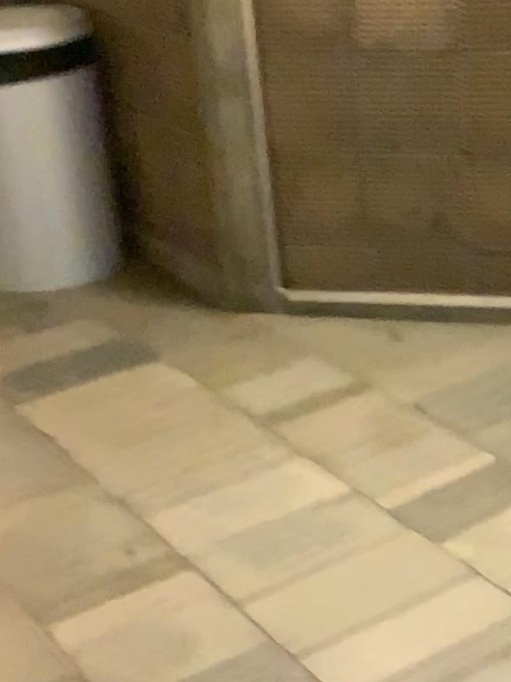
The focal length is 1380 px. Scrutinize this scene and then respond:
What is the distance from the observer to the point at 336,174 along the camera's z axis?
354 cm

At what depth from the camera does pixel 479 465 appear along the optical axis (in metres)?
2.86

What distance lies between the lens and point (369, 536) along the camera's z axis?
266 cm

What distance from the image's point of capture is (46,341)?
3.68m

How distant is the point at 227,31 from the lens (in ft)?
11.3

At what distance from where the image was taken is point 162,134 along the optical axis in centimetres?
382

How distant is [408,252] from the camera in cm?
357

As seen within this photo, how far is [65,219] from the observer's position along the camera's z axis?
3979 millimetres

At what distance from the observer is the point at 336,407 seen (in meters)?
3.16
